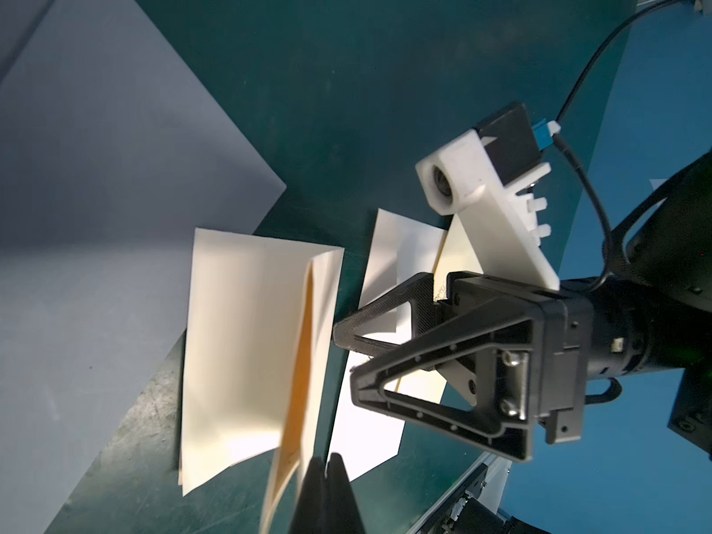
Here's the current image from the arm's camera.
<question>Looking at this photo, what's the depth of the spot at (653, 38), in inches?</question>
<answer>approximately 20.2 inches</answer>
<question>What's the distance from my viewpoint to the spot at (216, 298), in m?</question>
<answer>approximately 0.141 meters</answer>
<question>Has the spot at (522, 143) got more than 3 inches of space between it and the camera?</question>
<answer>yep</answer>
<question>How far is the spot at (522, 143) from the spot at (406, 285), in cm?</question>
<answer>approximately 9.3 centimeters</answer>
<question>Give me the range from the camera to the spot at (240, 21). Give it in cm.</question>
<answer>approximately 12.7 centimeters</answer>
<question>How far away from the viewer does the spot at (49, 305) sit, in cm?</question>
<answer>approximately 9.7 centimeters</answer>
